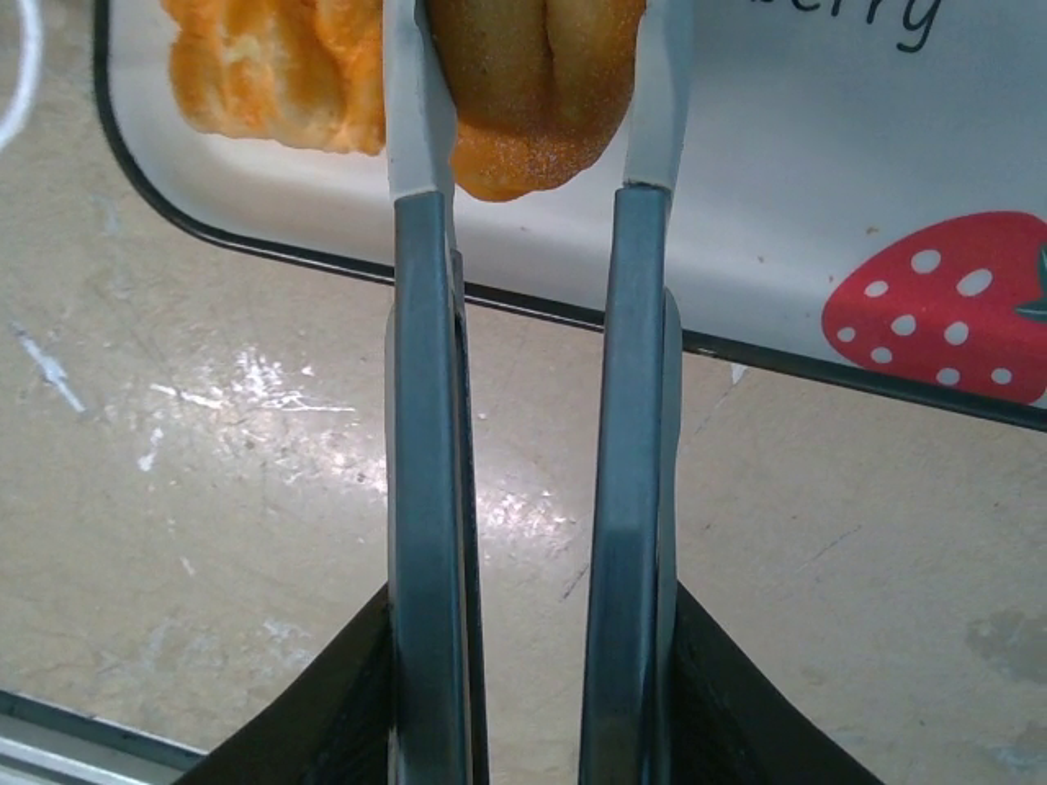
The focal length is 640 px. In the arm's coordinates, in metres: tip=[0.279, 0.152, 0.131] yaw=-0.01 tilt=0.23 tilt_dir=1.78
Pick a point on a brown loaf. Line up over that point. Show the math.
Brown loaf: at (532, 82)
Spot straight below the gripper: (553, 389)
Offset right in the picture ~ -0.002 m
Offset up in the picture ~ 0.080 m
Picture right, in the arm's axes = (cos(yaw), sin(yaw)) = (cos(-0.01), sin(-0.01)) = (1.000, -0.010)
Picture up, in the arm's axes = (-sin(yaw), cos(yaw)) = (0.010, 1.000)
Move = offset right * picture right + offset up * picture up = -0.002 * (1.000, -0.010) + 0.080 * (0.010, 1.000) = (-0.001, 0.080) m
New position = tip + move = (0.279, 0.152) + (-0.001, 0.080) = (0.278, 0.232) m
Distance to move = sqrt((-0.001)**2 + 0.080**2) = 0.080 m
Lined up before moving (within 0.02 m)? 0.080 >= 0.02, so no
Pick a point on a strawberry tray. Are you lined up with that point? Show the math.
Strawberry tray: at (851, 148)
Spot straight below the gripper: (553, 389)
Offset right in the picture ~ 0.088 m
Offset up in the picture ~ 0.075 m
Picture right, in the arm's axes = (cos(yaw), sin(yaw)) = (cos(-0.01), sin(-0.01)) = (1.000, -0.010)
Picture up, in the arm's axes = (-sin(yaw), cos(yaw)) = (0.010, 1.000)
Move = offset right * picture right + offset up * picture up = 0.088 * (1.000, -0.010) + 0.075 * (0.010, 1.000) = (0.089, 0.074) m
New position = tip + move = (0.279, 0.152) + (0.089, 0.074) = (0.368, 0.226) m
Distance to move = sqrt(0.089**2 + 0.074**2) = 0.116 m
Lined up (within 0.02 m)? 0.116 >= 0.02, so no
